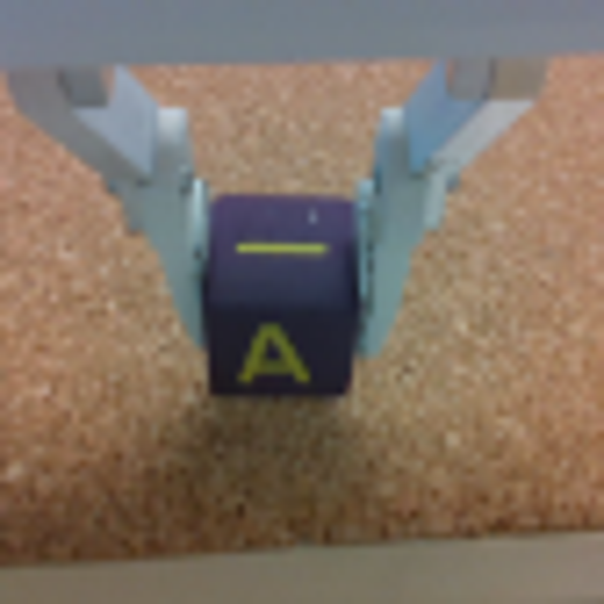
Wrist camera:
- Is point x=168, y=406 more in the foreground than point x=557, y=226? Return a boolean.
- True
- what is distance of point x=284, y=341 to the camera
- 20 centimeters
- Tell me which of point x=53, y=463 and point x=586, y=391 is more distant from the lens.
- Point x=586, y=391
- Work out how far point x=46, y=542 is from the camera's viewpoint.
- 18 centimeters
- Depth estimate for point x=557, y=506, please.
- 20 centimeters
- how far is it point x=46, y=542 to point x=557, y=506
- 13 centimeters
